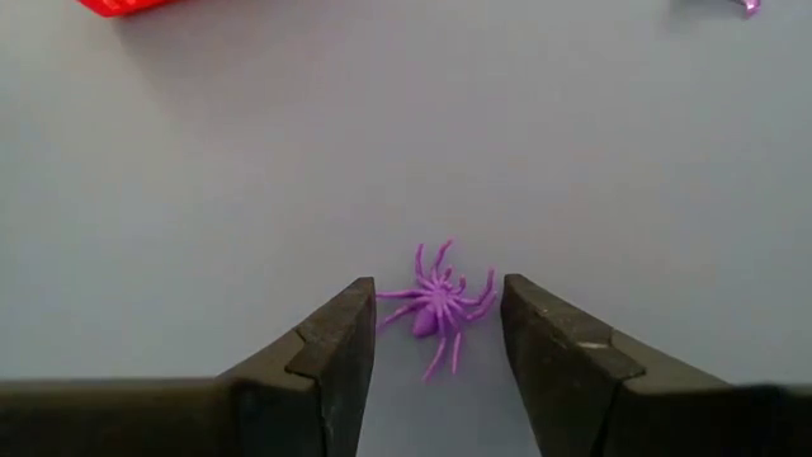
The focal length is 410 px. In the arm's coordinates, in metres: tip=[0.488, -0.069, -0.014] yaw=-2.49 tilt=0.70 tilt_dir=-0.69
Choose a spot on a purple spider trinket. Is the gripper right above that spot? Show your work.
Purple spider trinket: pixel (438, 305)
Spot straight below the gripper: (443, 297)
Gap right in the picture ≈ -0.001 m
Gap up in the picture ≈ -0.002 m
Picture right, in the arm's axes = (cos(yaw), sin(yaw)) = (cos(-2.49), sin(-2.49)) = (-0.795, -0.606)
Picture up, in the arm's axes = (-sin(yaw), cos(yaw)) = (0.606, -0.795)
Move = gap right × picture right + gap up × picture up = -0.001 × (-0.795, -0.606) + (-0.002) × (0.606, -0.795) = (0.000, 0.002) m
New position = tip + move = (0.488, -0.069) + (0.000, 0.002) = (0.488, -0.067) m
Length of the move = √(0.000² + 0.002²) = 0.002 m
Lined up (within 0.02 m)? 0.002 < 0.02, so yes
